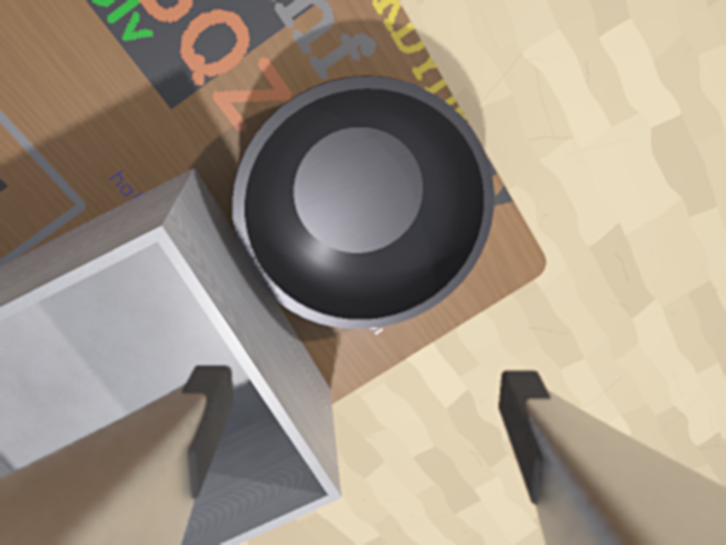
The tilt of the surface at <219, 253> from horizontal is 90°.
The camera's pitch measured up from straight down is 24°.
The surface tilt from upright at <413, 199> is 89°.
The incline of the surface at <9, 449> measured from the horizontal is 0°.
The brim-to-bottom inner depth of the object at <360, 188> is 3 centimetres.
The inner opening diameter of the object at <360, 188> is 10 centimetres.
